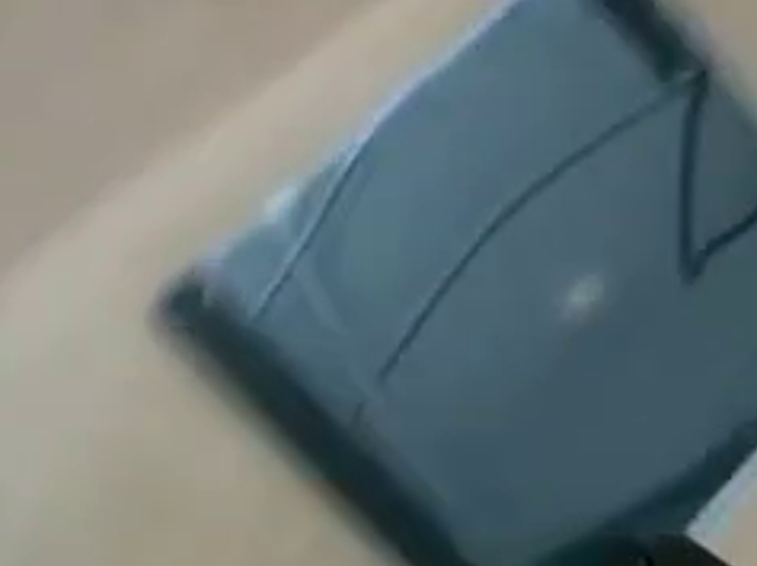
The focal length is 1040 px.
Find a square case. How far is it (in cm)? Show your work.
Position in the image: (535, 324)
Opposite edges: (383, 116), (711, 496)
Size in pixels = √((711 - 383)² + (496 - 116)²) = 502 px
Physical size ≈ 12.2 cm
Distance from the camera = focal length · physical size / size in pixels = 1040 · 12.2 / 502 = 25.3 cm
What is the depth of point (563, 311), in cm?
25.0
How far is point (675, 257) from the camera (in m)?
0.262
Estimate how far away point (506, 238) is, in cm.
24.6
